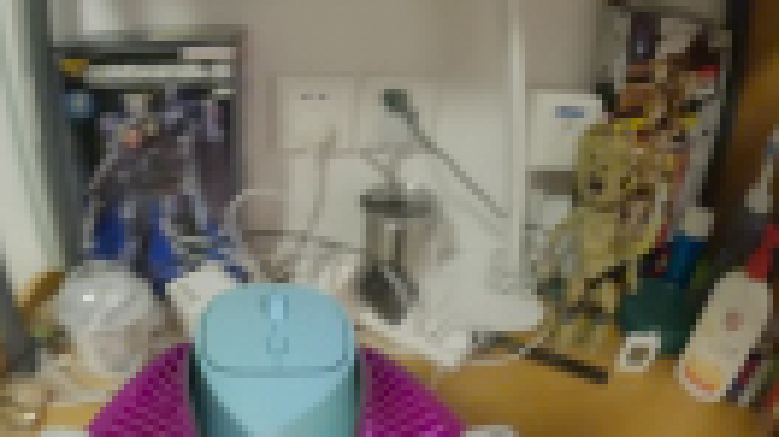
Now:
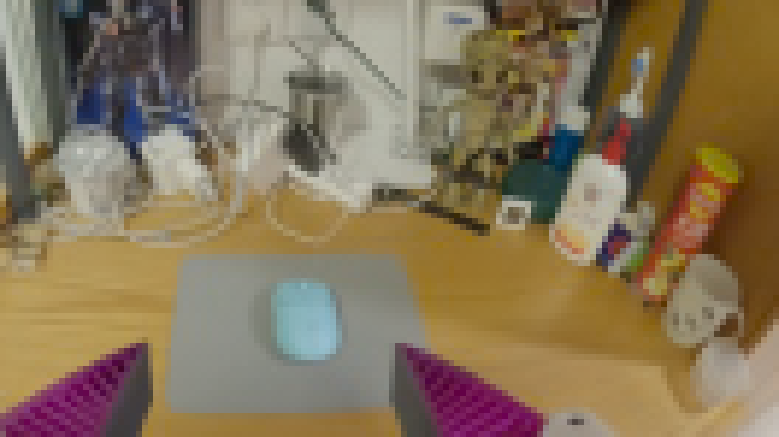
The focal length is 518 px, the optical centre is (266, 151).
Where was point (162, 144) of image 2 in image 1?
[197, 286]
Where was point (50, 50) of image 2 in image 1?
[57, 160]
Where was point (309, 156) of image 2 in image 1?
[391, 304]
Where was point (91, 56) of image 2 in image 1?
[105, 170]
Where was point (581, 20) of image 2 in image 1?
[702, 101]
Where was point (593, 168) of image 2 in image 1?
[734, 288]
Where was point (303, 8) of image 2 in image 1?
[379, 108]
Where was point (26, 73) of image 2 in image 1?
[34, 186]
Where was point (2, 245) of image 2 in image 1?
out of view
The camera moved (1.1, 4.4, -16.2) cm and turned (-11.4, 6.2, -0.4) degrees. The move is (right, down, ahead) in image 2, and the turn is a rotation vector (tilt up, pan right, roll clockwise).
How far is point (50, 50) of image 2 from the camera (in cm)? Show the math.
Same point in image 1: (57, 160)
Lens distortion: too large to triangulate
Estimated depth ≈ 68.5 cm
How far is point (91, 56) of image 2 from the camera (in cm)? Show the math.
Same point in image 1: (105, 170)
Lens distortion: too large to triangulate
Estimated depth ≈ 66.9 cm
